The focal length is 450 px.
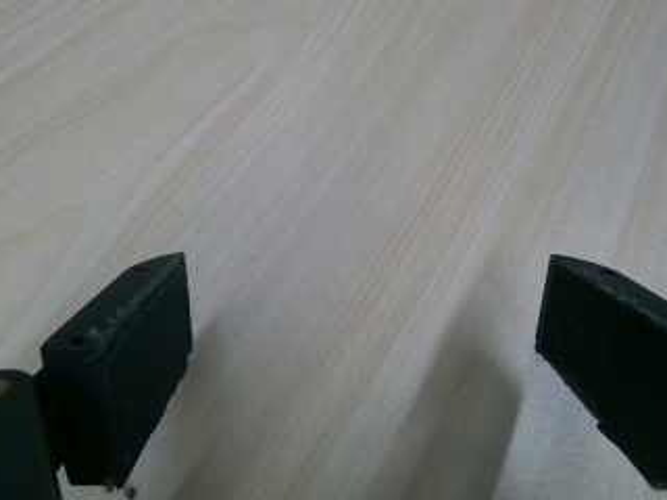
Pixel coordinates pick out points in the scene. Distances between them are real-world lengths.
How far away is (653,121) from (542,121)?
0.127ft

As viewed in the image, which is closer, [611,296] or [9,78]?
[611,296]

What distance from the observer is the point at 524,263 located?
0.125m

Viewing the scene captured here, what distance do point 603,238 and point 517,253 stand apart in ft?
0.089

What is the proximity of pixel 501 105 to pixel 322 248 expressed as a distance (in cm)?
8.3

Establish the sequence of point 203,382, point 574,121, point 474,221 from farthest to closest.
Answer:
point 574,121 → point 474,221 → point 203,382

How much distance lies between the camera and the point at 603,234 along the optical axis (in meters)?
0.132

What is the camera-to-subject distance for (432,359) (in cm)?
11.1

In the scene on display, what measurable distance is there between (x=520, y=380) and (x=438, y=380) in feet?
0.066

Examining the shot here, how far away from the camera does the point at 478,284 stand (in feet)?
0.398

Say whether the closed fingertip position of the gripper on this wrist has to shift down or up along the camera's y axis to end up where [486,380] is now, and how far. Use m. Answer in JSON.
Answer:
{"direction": "down", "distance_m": 0.024}

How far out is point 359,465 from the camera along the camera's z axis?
0.099m

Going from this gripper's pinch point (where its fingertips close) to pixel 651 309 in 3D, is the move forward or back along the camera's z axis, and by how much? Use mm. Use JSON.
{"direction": "back", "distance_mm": 43}

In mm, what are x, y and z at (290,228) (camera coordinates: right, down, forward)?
(-12, -6, 125)

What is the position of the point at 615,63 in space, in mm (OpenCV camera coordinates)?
(104, -69, 168)

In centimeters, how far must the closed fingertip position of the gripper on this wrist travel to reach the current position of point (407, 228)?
2.4

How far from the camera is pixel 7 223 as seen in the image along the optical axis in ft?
0.388

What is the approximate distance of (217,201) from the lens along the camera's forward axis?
0.416 feet

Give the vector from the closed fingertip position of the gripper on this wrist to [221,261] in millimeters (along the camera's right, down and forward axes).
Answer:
(-37, -5, 5)

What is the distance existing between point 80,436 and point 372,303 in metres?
0.071

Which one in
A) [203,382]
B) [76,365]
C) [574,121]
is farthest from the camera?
[574,121]

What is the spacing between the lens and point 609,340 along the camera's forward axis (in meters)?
0.077

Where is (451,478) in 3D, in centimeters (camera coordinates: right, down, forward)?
(2.6, 5.0, 10.0)

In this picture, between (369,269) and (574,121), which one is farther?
(574,121)

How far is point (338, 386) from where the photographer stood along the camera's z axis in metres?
0.107

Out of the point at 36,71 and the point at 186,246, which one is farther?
the point at 36,71
